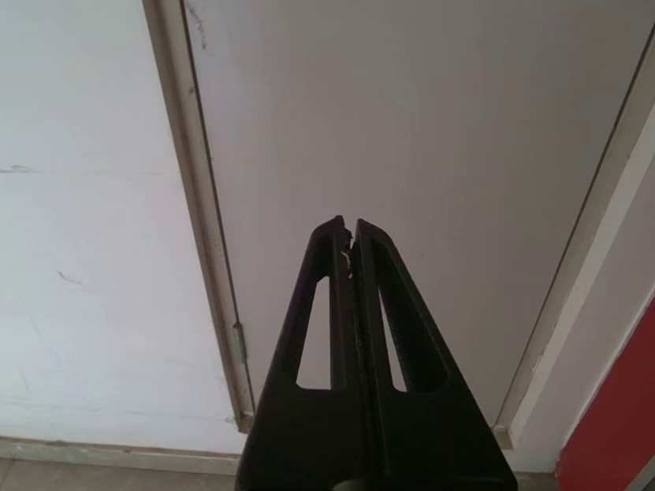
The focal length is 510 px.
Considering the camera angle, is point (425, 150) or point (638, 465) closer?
point (425, 150)

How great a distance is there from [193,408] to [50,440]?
0.42 metres

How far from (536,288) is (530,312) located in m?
0.05

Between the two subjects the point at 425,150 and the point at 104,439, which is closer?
the point at 425,150

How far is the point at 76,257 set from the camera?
0.77 m

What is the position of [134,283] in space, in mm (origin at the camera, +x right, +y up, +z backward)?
(-308, -60, -803)

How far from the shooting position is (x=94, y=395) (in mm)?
1020

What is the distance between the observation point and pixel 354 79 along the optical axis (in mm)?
607

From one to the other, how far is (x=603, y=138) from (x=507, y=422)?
0.62 meters

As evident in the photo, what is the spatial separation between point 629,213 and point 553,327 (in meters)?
0.25

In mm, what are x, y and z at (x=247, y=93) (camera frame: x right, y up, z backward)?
(-97, 184, -624)

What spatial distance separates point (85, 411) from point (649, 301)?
1061mm

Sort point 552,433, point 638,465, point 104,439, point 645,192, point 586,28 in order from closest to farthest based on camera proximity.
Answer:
point 586,28 < point 645,192 < point 638,465 < point 552,433 < point 104,439

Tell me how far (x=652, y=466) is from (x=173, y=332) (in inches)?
29.51

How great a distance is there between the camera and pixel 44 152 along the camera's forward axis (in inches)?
25.76

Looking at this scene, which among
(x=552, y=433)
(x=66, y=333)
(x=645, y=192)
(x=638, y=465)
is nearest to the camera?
(x=645, y=192)

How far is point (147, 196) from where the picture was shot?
692 millimetres

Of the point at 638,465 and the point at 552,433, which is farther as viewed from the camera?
the point at 552,433

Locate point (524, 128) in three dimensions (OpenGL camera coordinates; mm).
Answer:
(237, 141, -635)

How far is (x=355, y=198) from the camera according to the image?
71.3 cm

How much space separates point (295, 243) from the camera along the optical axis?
77.1 centimetres

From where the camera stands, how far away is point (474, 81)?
0.60m

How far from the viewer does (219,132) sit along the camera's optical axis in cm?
65.9
